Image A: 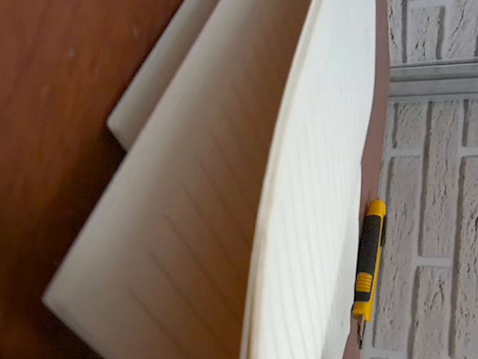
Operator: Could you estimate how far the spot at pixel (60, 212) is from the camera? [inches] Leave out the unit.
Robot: 3.2
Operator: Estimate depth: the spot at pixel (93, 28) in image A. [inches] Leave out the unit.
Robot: 3.6
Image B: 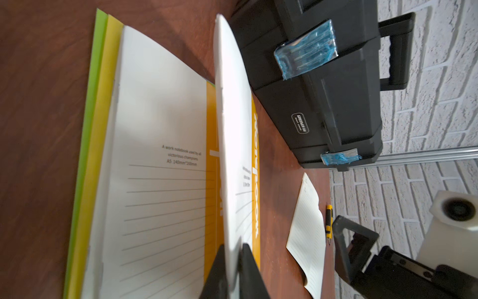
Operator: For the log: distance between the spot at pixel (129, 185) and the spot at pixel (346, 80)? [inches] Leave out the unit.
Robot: 11.6
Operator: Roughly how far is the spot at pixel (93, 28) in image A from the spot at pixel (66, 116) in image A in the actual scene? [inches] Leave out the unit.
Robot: 0.7
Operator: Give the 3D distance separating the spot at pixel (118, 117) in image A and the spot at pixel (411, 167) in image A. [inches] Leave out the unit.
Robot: 24.9
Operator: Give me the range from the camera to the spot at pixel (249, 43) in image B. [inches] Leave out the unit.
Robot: 9.3
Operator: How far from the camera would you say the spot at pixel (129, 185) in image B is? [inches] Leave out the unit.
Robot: 4.7
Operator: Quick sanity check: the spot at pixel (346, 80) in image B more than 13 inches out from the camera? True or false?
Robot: False
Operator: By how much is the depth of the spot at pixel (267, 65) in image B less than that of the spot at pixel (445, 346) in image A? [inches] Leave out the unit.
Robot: 11.5
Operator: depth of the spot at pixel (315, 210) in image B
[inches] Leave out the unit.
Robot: 20.1
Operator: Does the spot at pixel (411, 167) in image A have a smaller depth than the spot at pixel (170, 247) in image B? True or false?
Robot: False
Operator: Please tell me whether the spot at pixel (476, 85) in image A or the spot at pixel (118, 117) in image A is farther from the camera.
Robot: spot at pixel (476, 85) in image A
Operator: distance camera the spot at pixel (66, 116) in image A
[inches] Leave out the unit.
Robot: 3.3
